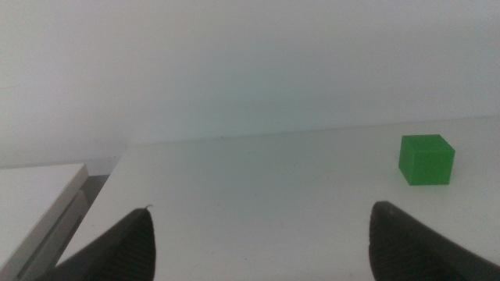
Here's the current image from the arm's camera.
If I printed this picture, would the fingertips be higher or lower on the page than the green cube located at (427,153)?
The fingertips are lower in the picture.
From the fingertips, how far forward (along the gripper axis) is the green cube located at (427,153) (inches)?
Roughly 12.1 inches.
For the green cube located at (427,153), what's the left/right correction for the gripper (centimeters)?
Close to 22.0 centimeters to the right.
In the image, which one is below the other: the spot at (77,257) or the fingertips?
The spot at (77,257) appears below the fingertips in the image.
